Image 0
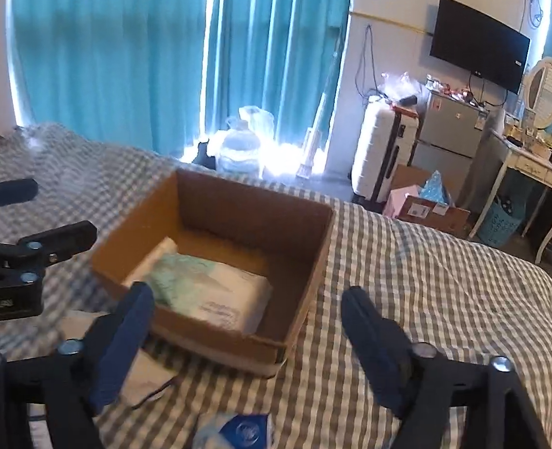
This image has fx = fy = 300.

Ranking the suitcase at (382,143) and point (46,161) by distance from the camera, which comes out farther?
the suitcase at (382,143)
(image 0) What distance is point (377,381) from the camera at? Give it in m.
0.088 meters
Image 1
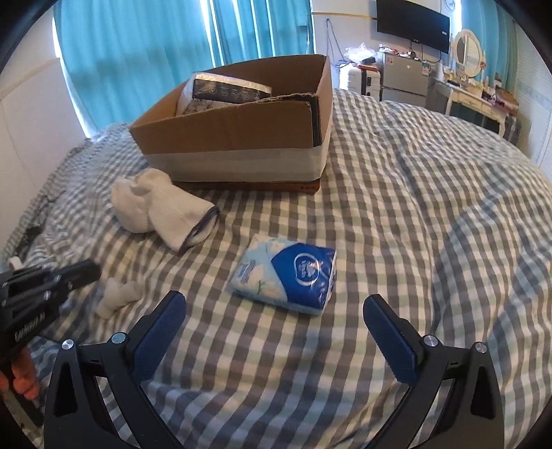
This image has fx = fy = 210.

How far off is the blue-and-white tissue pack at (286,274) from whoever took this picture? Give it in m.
0.151 meters
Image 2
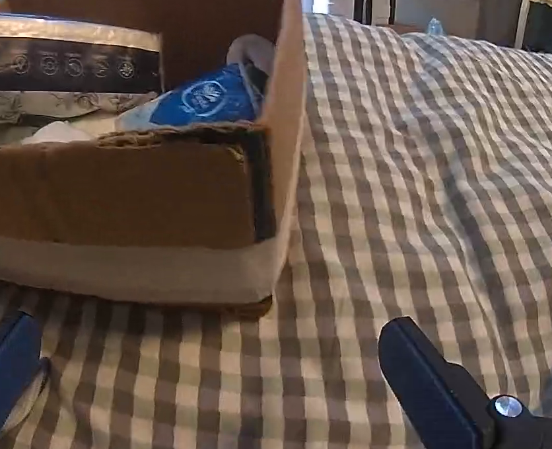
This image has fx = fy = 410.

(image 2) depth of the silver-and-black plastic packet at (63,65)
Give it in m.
0.175 meters
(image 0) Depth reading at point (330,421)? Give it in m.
0.279 meters
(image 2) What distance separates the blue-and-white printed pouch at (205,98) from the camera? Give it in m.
0.169 meters
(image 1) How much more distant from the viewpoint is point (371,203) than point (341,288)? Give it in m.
0.050 meters
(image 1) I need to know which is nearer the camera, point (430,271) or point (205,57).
point (430,271)
